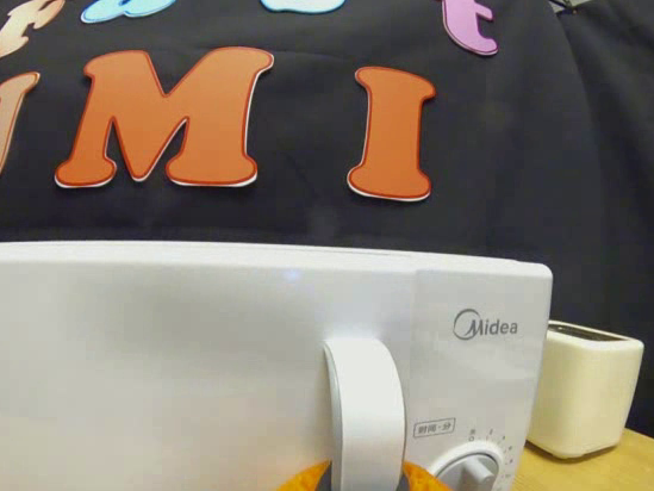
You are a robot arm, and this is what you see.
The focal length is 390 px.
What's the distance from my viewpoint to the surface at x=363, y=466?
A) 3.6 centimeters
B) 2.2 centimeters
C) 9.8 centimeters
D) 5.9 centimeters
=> C) 9.8 centimeters
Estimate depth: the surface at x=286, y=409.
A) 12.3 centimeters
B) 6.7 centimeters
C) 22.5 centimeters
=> A) 12.3 centimeters
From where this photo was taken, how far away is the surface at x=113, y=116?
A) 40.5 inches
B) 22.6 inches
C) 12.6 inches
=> B) 22.6 inches
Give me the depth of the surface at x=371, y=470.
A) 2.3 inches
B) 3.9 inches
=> B) 3.9 inches
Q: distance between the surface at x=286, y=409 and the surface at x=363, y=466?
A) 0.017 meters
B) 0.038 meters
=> B) 0.038 meters
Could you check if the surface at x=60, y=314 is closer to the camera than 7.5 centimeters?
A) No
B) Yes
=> A) No
